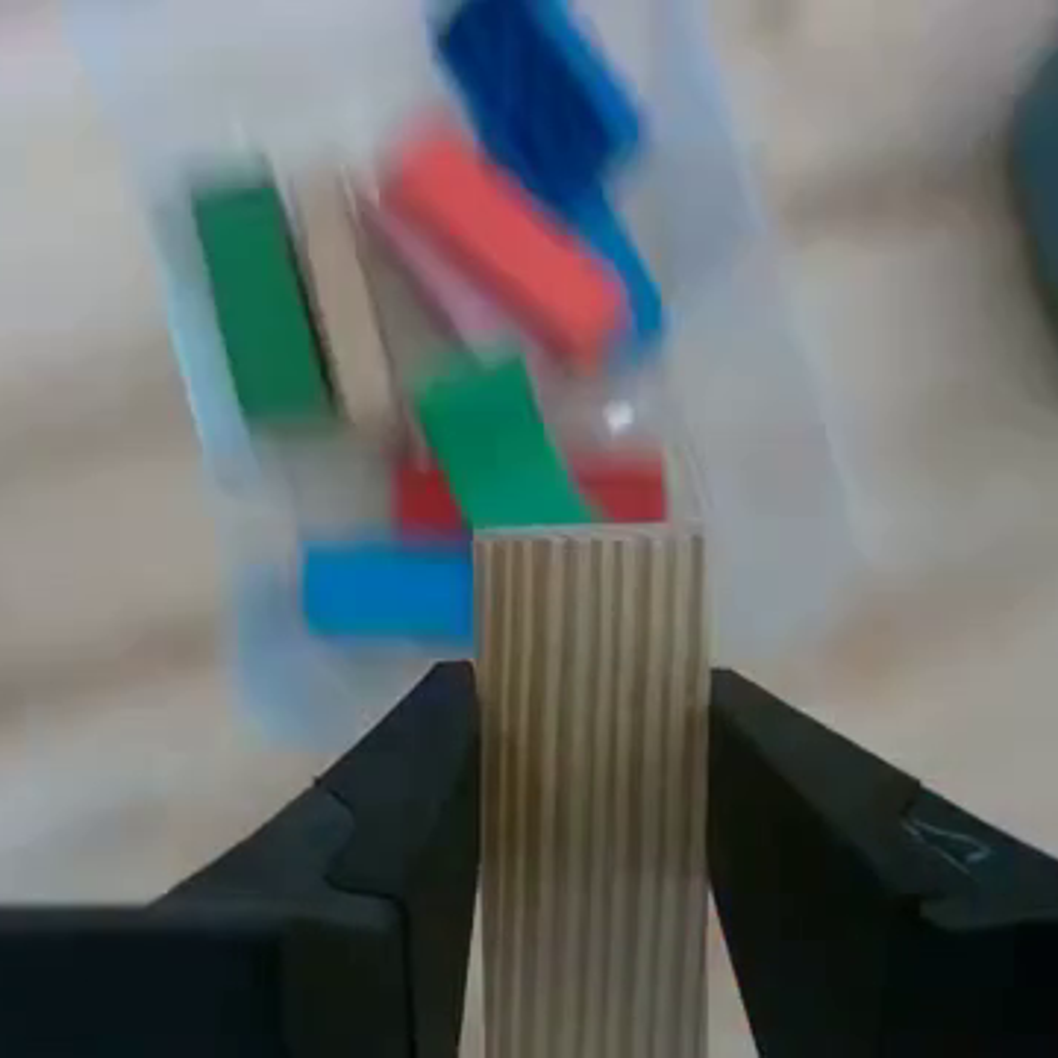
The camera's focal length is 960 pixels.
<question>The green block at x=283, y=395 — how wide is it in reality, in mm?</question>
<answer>around 25 mm</answer>
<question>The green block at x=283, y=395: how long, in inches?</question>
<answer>around 2.7 in</answer>
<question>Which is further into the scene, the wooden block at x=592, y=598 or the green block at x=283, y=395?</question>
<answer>the green block</answer>
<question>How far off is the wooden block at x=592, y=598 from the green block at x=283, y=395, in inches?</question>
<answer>around 7.2 in</answer>
